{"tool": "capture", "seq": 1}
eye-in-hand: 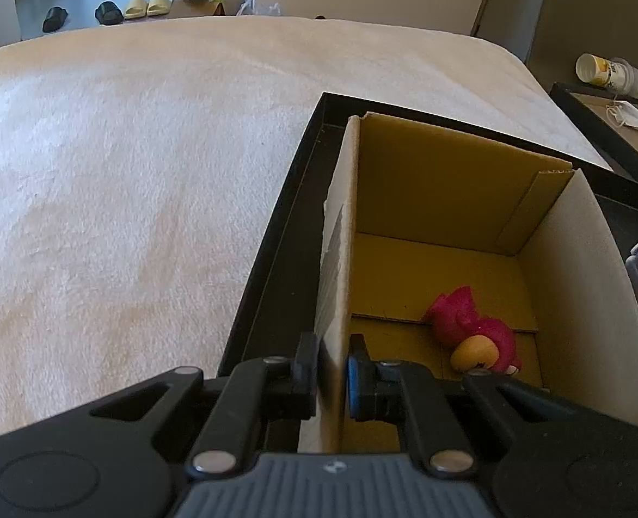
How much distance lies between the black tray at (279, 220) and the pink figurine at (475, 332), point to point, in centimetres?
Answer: Around 14.3 cm
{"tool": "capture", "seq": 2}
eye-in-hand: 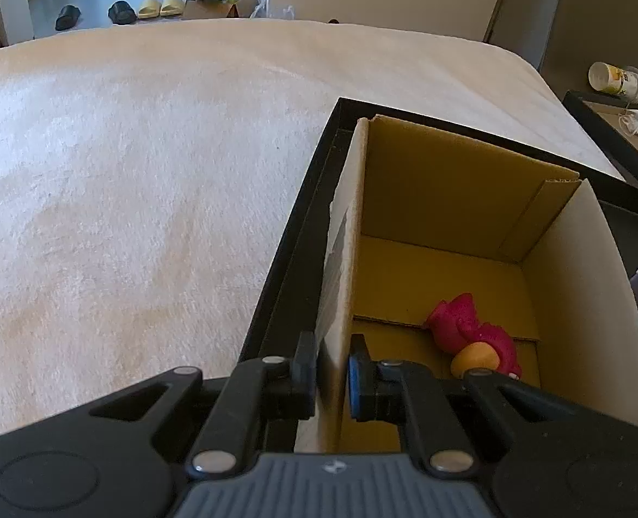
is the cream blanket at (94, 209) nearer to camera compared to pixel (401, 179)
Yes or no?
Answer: No
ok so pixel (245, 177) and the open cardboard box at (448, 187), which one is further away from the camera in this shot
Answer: Pixel (245, 177)
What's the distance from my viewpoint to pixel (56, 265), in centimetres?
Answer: Around 24.4 cm
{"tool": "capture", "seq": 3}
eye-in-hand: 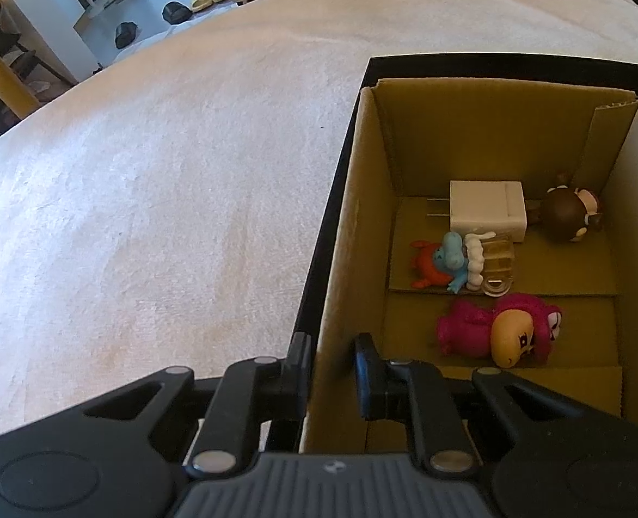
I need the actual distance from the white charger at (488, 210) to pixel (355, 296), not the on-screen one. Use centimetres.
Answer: Around 10.8 cm
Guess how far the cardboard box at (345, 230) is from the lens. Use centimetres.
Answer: Around 15.7 cm
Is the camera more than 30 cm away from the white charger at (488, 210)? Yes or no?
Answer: No
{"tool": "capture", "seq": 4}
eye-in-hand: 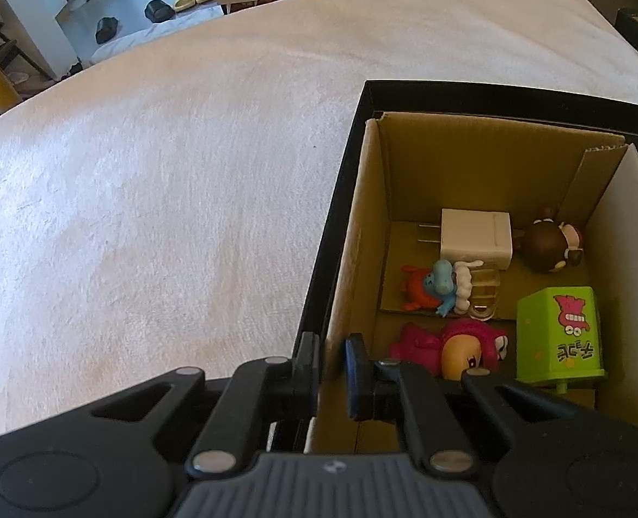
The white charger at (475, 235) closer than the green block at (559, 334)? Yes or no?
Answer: No
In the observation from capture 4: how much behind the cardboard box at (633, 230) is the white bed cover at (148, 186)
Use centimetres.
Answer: Around 19.9 cm
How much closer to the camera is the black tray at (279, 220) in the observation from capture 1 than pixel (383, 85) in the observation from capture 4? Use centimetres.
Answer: 6.0 cm
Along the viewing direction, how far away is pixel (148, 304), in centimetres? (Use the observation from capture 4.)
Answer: Around 29.2 cm
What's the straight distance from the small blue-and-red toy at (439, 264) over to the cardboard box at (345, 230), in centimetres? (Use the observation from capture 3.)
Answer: Around 7.8 cm
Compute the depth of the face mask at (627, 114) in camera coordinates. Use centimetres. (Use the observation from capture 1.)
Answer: Around 57.1 cm
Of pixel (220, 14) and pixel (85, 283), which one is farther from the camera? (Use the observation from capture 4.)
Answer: Pixel (220, 14)
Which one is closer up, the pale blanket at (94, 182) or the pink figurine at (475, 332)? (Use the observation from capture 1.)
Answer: The pink figurine
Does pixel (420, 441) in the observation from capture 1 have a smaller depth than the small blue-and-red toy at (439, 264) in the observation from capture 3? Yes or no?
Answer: Yes
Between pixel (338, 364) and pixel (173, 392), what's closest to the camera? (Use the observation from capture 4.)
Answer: Pixel (173, 392)
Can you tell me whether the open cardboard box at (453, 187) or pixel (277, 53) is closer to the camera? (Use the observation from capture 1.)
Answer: The open cardboard box at (453, 187)
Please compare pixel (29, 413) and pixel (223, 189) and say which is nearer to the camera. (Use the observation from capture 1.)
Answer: Pixel (29, 413)
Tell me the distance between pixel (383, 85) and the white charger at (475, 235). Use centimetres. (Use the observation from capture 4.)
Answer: Around 17.0 cm
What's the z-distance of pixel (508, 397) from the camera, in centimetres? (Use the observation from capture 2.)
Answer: Around 8.0 cm
